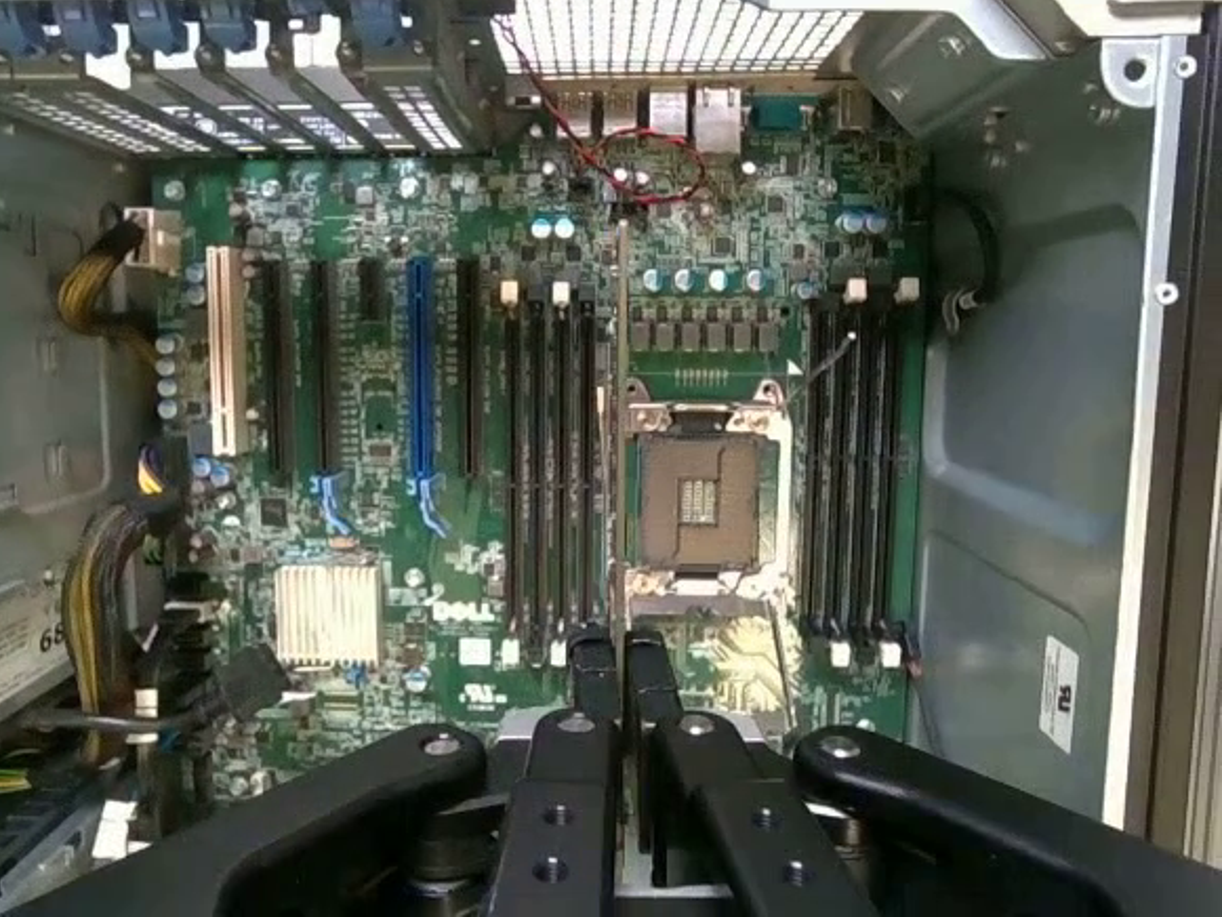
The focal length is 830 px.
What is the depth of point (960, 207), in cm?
30.4
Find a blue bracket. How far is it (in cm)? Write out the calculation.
Location: (83, 22)
Edges: (59, 28), (112, 28)
Size in the image = 112 − 59 = 53 px
Actual size ≈ 1.4 cm
Distance = focal length × actual size / size in the image = 830 × 1.4 / 53 = 21.9 cm
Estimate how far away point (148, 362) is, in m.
0.350
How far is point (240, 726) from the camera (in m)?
0.370
